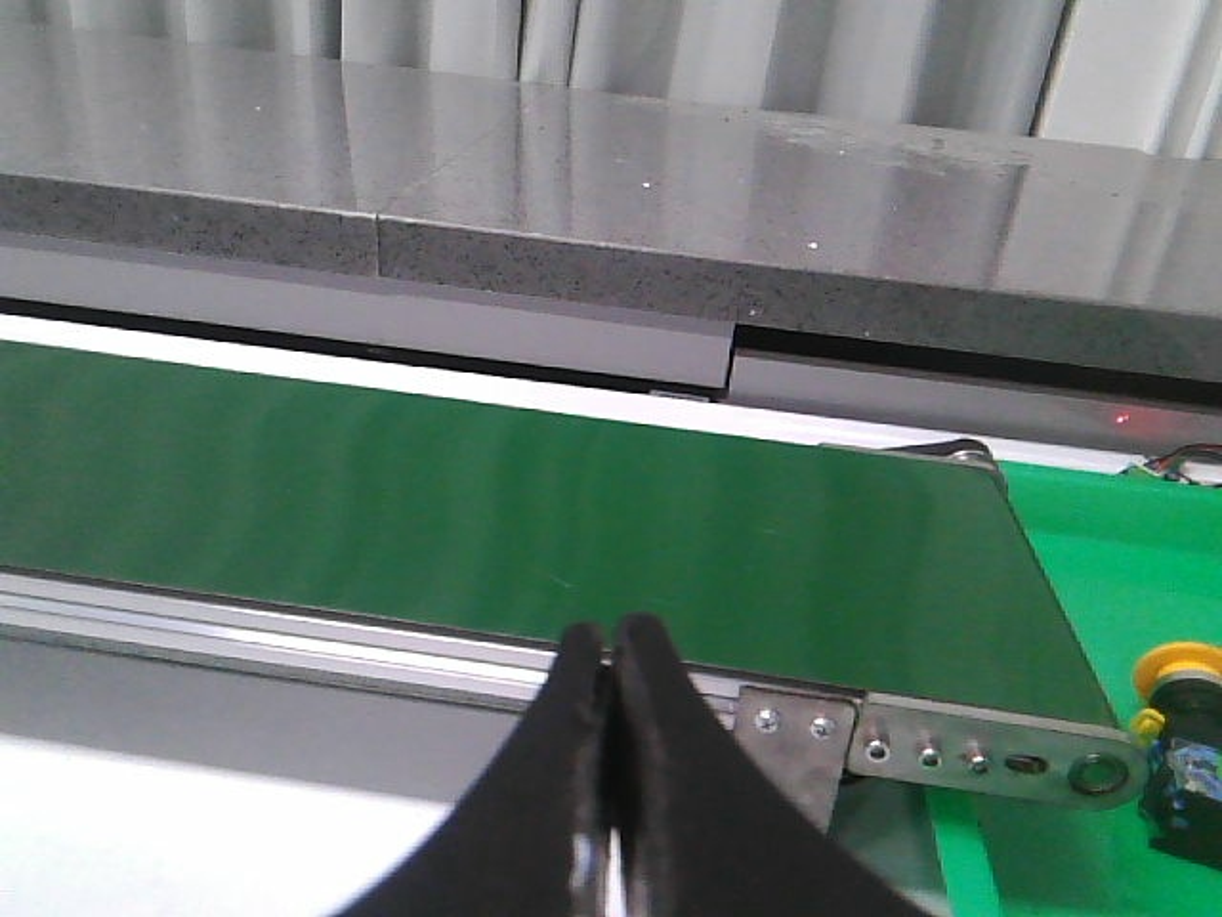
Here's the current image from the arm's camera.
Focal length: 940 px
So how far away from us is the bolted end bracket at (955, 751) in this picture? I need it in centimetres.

27.0

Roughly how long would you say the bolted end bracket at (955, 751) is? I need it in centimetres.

8.1

